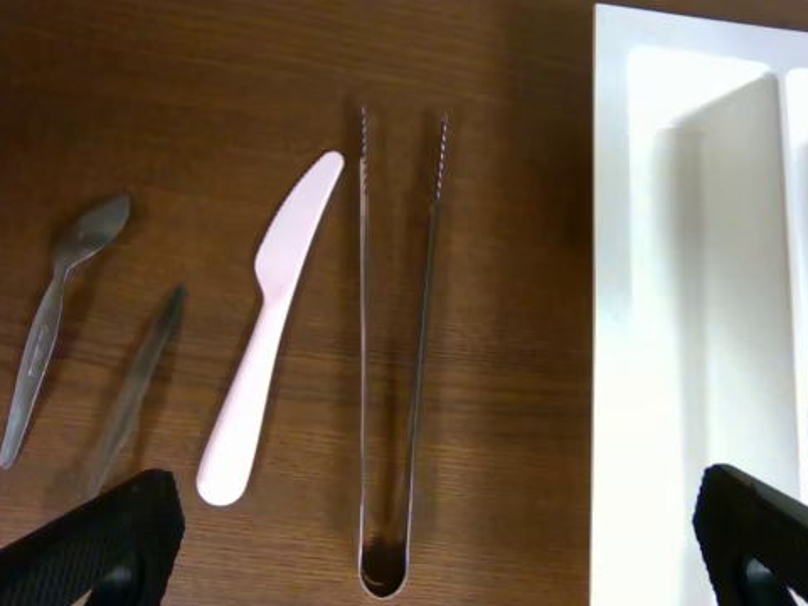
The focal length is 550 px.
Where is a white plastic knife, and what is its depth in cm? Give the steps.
Pixel: (290, 236)
Edges: (211, 504), (313, 165)
Size in pixels = sqrt((313 - 211)^2 + (504 - 165)^2) = 354 px
True size ≈ 16.4 cm
Distance = focal length * true size / size in pixels = 550 * 16.4 / 354 = 25.5 cm
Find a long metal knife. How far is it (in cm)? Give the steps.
Pixel: (122, 421)
Edges: (88, 494), (182, 288)
Size in pixels = sqrt((182 - 88)^2 + (494 - 288)^2) = 226 px
True size ≈ 9.8 cm
Distance = focal length * true size / size in pixels = 550 * 9.8 / 226 = 23.8 cm
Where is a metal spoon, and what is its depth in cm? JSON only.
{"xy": [91, 234], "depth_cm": 25.5}
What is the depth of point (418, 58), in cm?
29.1
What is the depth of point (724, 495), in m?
0.087
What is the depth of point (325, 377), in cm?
25.6
